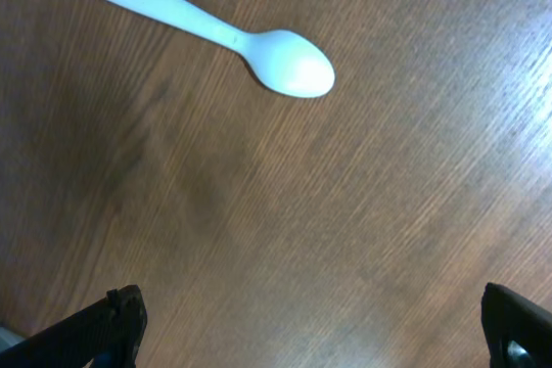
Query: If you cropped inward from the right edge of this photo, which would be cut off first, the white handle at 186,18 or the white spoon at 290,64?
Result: the white spoon
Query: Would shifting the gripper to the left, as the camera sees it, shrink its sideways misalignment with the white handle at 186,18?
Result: yes
